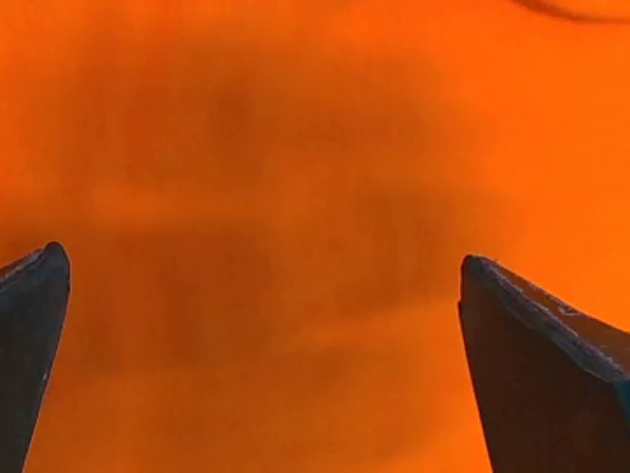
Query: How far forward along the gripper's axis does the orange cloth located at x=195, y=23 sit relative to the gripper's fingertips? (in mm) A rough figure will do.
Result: Approximately 54 mm
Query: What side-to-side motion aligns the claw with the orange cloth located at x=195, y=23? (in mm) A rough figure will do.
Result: 17 mm to the left
